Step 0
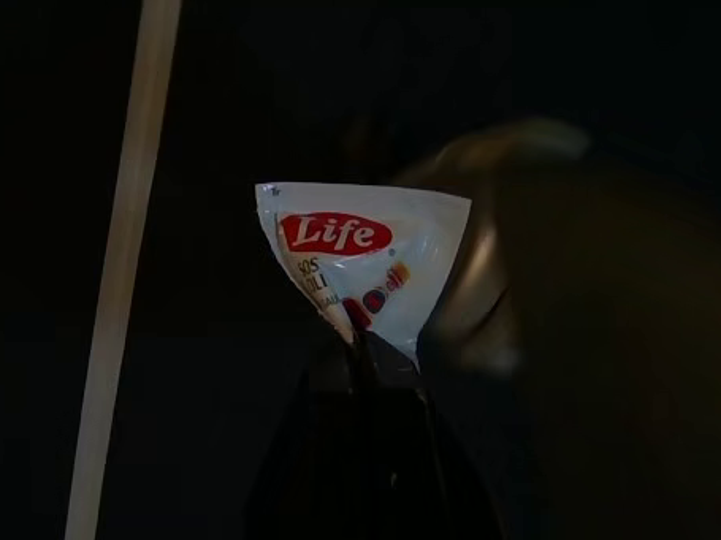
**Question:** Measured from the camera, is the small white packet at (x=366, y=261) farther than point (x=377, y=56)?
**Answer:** No.

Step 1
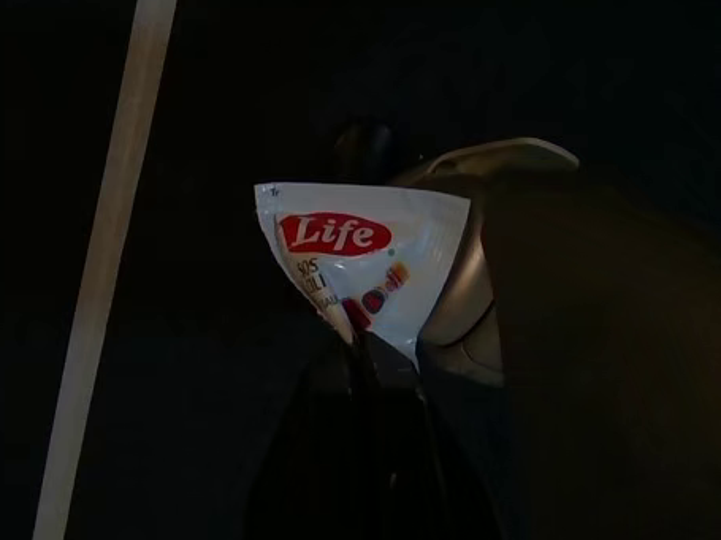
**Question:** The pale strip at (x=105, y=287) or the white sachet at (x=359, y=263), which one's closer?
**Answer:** white sachet

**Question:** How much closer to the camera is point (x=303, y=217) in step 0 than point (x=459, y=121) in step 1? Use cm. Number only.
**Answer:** 52.0

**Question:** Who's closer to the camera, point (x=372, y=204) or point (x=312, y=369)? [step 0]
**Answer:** point (x=312, y=369)

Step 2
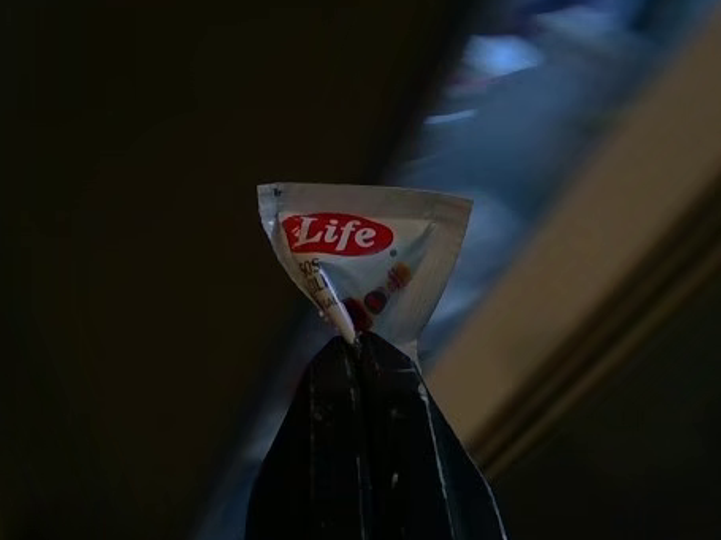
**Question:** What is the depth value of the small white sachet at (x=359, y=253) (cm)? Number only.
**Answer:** 11.0

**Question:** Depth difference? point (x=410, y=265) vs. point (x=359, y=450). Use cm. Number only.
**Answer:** 3.8

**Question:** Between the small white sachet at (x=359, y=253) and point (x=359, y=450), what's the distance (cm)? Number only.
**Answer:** 4.1

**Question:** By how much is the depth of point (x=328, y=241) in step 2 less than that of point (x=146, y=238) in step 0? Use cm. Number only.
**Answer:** 42.6

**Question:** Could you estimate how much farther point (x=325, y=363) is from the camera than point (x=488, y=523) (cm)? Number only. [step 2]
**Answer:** 2.1

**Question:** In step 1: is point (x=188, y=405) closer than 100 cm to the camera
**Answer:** Yes.

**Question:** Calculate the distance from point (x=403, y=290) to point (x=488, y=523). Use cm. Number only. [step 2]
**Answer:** 5.1

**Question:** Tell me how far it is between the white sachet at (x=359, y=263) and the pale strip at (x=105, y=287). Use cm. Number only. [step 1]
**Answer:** 57.8

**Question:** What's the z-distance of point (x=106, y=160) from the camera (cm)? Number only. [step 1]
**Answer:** 62.2

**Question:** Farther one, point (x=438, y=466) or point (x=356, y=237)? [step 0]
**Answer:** point (x=356, y=237)

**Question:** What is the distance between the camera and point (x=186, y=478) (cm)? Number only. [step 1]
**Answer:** 66.2

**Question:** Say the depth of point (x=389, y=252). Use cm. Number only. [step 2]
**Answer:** 11.3

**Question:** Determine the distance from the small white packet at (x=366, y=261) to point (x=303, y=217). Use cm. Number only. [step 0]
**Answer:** 1.5

